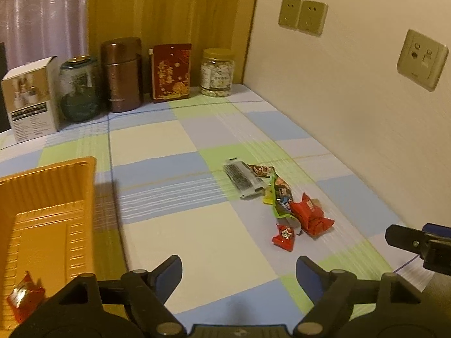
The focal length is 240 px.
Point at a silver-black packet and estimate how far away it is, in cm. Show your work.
Pixel: (241, 177)
Endpoints: (232, 183), (252, 171)
Size in pixels = sqrt((252 - 232)^2 + (183 - 171)^2) = 23 px
Physical size ≈ 4.0 cm
Distance from the camera = focal length * physical size / size in pixels = 240 * 4.0 / 23 = 41.7 cm
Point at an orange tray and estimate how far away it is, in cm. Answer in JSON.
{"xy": [36, 223], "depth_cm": 28.5}
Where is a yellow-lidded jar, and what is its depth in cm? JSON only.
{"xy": [216, 73], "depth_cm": 62.1}
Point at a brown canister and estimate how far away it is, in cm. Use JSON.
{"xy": [122, 74], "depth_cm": 49.5}
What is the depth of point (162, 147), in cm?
46.3
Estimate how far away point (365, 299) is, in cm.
8.3
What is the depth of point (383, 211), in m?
0.41
